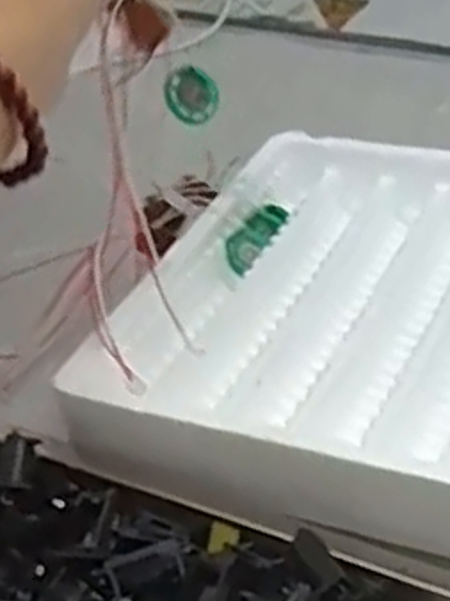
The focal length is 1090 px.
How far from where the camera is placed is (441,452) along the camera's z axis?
425 mm

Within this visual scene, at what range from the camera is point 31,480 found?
439 millimetres

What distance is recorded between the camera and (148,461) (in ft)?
1.501

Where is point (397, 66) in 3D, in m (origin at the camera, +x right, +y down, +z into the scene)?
(0.126, -0.170, 0.791)

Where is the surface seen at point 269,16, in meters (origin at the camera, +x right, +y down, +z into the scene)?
(0.037, -0.234, 0.900)

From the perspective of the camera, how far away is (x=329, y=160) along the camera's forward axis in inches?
24.33

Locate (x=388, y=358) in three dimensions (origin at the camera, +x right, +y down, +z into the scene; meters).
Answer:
(0.073, 0.026, 0.483)

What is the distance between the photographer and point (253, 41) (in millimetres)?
845

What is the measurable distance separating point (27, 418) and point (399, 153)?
25.8cm

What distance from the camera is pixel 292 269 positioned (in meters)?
0.543

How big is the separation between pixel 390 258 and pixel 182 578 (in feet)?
0.750

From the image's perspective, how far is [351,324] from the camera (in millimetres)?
504

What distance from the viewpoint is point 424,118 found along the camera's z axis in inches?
28.21

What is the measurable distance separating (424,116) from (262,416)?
1.107 ft

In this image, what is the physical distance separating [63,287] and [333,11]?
0.449 m

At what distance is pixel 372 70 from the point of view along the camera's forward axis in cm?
78.9

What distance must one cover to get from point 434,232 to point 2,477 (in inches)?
10.21
